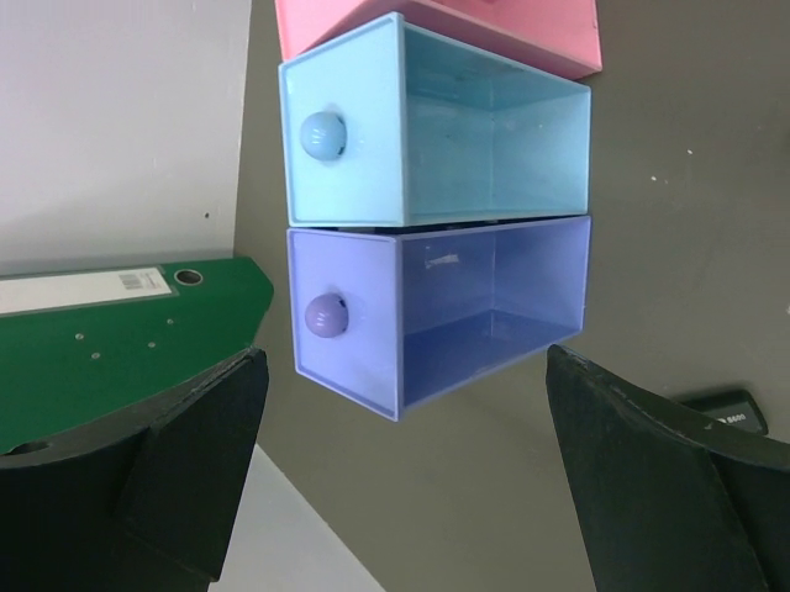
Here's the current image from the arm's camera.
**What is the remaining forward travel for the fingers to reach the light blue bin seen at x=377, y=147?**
3.2 in

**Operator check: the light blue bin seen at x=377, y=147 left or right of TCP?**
left

